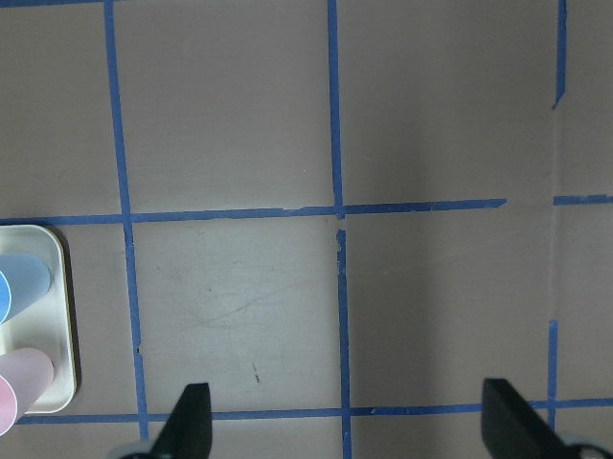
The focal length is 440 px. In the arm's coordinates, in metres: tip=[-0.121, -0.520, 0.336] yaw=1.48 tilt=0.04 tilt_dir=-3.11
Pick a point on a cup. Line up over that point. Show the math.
Cup: at (24, 273)
Where the gripper would land: (324, 260)
Error right in the picture ≈ -0.310 m
Error up in the picture ≈ 0.001 m
Picture right, in the arm's axes = (cos(yaw), sin(yaw)) = (cos(1.48), sin(1.48)) = (0.091, 0.996)
Picture up, in the arm's axes = (-sin(yaw), cos(yaw)) = (-0.996, 0.091)
Move = error right · picture right + error up · picture up = -0.310 · (0.091, 0.996) + 0.001 · (-0.996, 0.091) = (-0.029, -0.309) m
Target = tip + move = (-0.121, -0.520) + (-0.029, -0.309) = (-0.150, -0.829) m
Distance to move = √((-0.029)² + (-0.309)²) = 0.310 m
Already lined up (within 0.02 m)? 0.310 ≥ 0.02, so no
